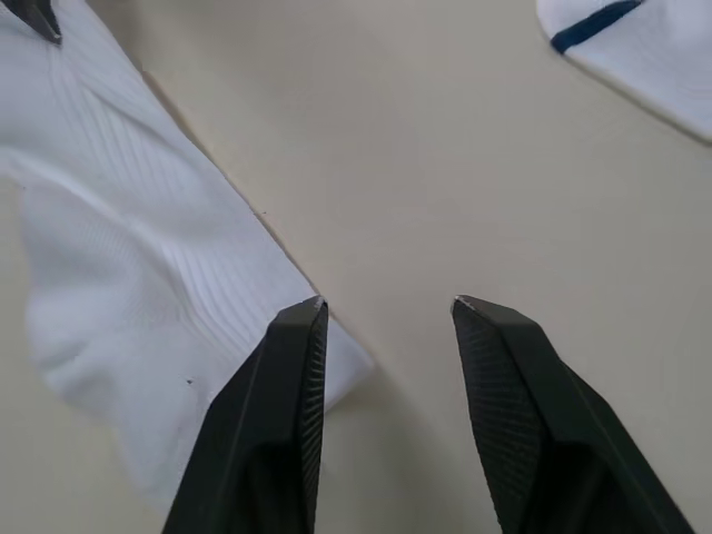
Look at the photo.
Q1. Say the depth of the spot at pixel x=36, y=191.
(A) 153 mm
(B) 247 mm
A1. A

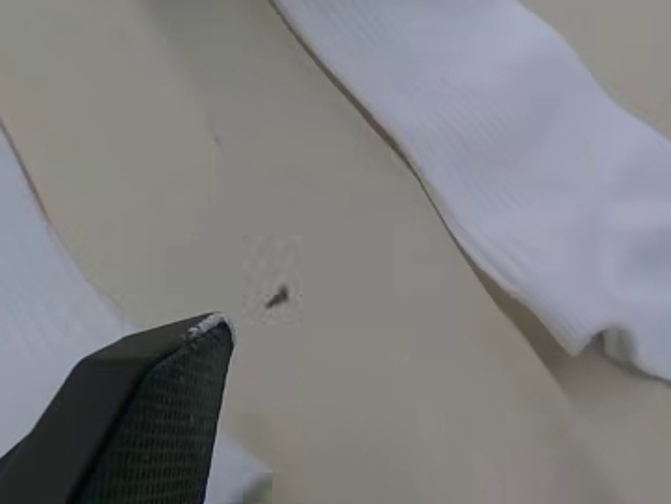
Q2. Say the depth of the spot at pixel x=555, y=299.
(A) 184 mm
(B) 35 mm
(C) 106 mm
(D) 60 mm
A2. A

